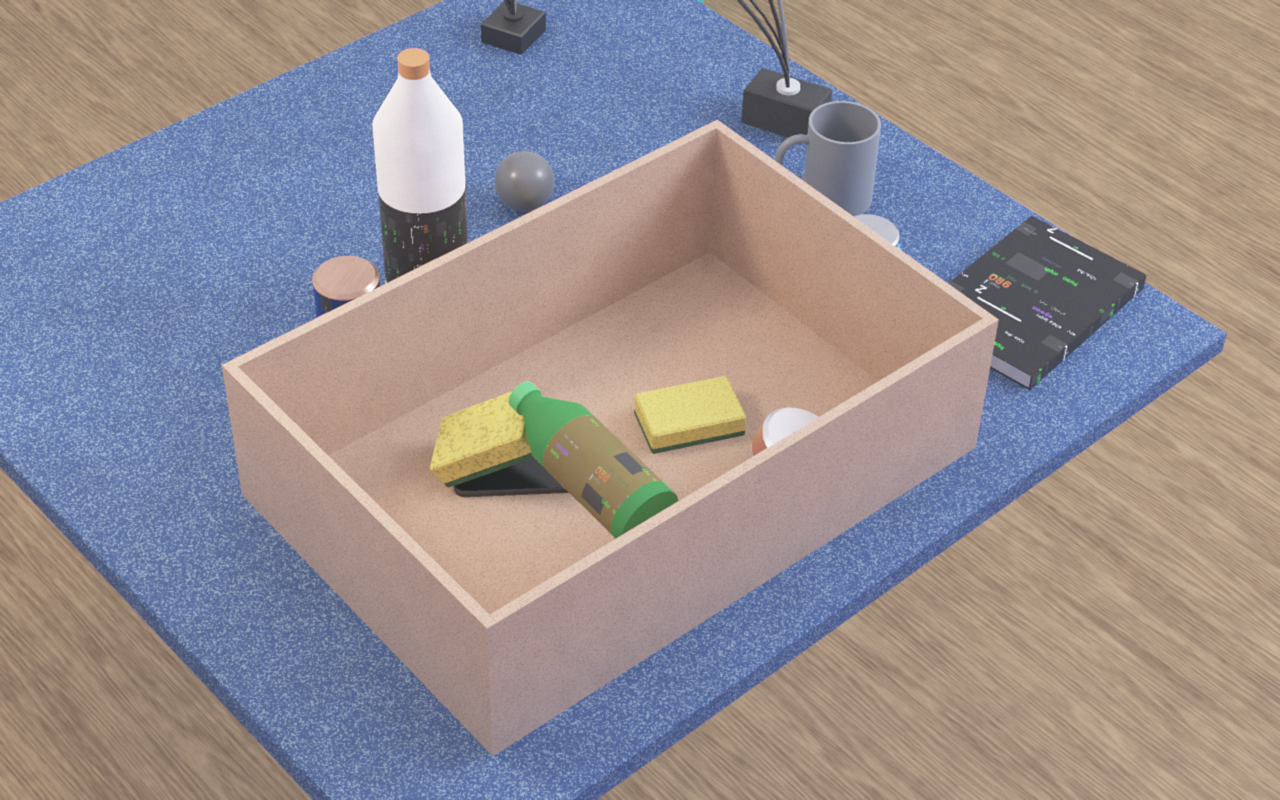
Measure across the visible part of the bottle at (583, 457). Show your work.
Real size ≈ 6.5 cm
Endpoints: (559, 482), (610, 431)
Size in pixels = √((610 - 559)² + (482 - 431)²) = 72 px
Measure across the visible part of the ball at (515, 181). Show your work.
Real size ≈ 6.4 cm
Endpoints: (494, 181), (553, 181)
Size in pixels = 553 - 494 = 59 px
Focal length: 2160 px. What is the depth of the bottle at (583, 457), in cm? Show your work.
Distance from the camera = focal length · real size / size in pixels = 2160 · 6.5 / 72 = 195.0 cm
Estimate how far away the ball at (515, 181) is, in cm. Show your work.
Distance from the camera = focal length · real size / size in pixels = 2160 · 6.4 / 59 = 234.3 cm
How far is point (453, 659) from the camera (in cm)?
183.1
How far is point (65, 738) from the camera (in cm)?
301.6
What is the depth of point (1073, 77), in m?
4.212
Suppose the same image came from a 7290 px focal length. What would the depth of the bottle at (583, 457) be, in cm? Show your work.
Distance from the camera = focal length · real size / size in pixels = 7290 · 6.5 / 72 = 658.1 cm
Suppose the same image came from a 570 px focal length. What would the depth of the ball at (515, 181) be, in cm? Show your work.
Distance from the camera = focal length · real size / size in pixels = 570 · 6.4 / 59 = 61.8 cm
